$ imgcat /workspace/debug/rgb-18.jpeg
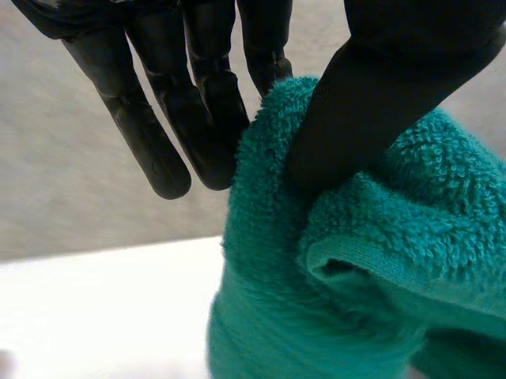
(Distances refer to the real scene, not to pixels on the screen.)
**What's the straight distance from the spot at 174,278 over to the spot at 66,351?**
Approx. 18.2 cm.

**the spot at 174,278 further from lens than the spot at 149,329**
Yes.

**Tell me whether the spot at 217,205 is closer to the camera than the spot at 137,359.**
No.

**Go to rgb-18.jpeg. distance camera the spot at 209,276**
Approx. 47.7 cm.

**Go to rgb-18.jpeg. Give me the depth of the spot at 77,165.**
Approx. 56.5 cm.

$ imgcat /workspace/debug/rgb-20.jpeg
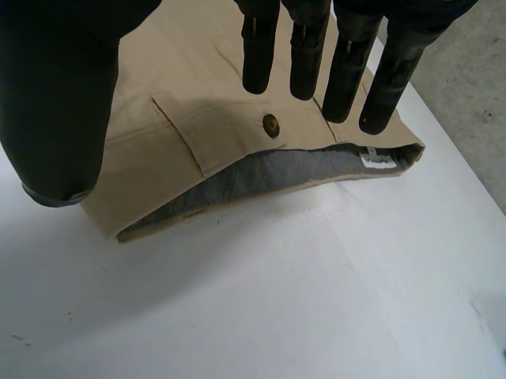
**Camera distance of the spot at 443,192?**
Approx. 44.4 cm.

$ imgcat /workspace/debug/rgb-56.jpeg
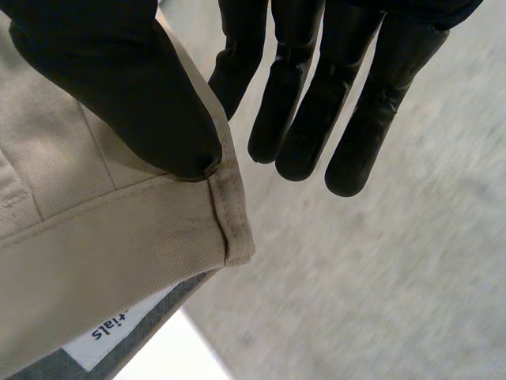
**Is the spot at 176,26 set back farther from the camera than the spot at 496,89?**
Yes.

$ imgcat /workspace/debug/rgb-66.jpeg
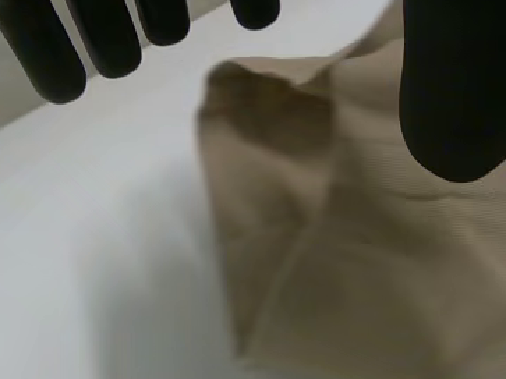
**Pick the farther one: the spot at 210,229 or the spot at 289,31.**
The spot at 289,31.

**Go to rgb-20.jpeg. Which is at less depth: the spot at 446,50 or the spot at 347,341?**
The spot at 347,341.

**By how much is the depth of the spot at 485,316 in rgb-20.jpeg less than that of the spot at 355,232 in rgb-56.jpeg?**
24.6 cm.

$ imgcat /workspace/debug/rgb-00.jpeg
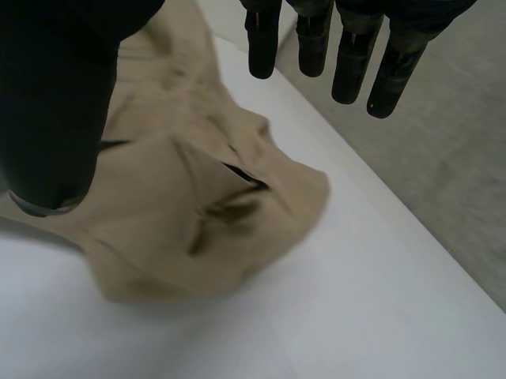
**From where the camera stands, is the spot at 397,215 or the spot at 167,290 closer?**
The spot at 167,290.

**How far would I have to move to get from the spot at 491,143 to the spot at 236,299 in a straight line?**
Approx. 60.4 cm.

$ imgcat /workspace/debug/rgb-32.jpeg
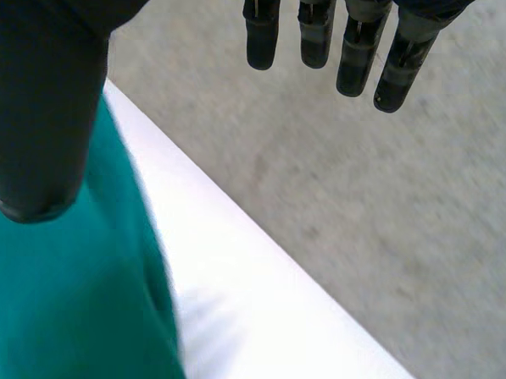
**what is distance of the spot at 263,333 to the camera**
Approx. 45.7 cm.

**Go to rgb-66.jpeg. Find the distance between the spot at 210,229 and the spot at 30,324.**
Approx. 8.4 cm.

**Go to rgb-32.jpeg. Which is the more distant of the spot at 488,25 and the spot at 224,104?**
The spot at 224,104.

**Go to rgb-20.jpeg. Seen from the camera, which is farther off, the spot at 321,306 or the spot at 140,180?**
The spot at 321,306.

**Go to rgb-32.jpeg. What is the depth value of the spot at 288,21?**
Approx. 70.3 cm.

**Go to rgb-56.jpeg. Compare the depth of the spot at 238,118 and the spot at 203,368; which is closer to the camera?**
The spot at 203,368.

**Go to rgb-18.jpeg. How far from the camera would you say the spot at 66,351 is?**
Approx. 30.3 cm.

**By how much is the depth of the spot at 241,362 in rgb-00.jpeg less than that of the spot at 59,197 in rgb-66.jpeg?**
10.7 cm.

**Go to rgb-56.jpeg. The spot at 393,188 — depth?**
Approx. 56.2 cm.

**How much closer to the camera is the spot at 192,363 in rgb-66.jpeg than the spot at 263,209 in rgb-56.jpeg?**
47.7 cm.

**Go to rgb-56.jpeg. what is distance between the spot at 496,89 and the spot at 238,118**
Approx. 48.3 cm.

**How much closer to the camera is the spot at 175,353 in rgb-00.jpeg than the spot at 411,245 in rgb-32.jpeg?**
43.8 cm.

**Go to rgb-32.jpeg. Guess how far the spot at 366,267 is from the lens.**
Approx. 66.9 cm.

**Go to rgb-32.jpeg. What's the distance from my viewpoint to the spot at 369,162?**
Approx. 65.5 cm.

